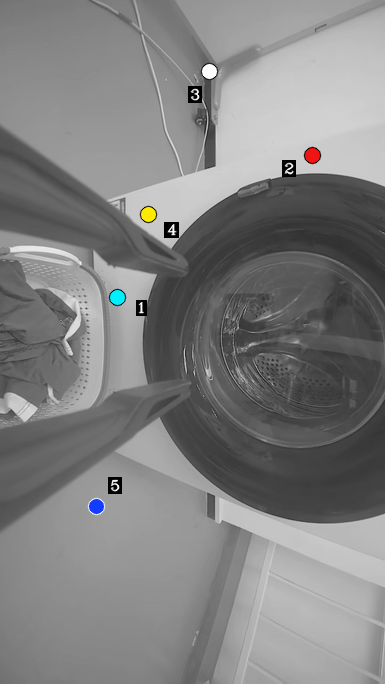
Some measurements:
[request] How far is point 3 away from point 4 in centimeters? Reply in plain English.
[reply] Taking depth into account, point 3 and point 4 are 96.3 centimetres apart.
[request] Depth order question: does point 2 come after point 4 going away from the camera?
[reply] no
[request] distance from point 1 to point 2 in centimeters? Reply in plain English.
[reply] Point 1 and point 2 sit about 44.5 centimetres from each other.
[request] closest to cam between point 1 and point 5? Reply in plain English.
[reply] Of point 1 and point 5, the one in front from the camera's view is point 1.
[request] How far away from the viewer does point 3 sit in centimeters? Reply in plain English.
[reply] The camera sees point 3 at a depth of 100.5 centimetres.
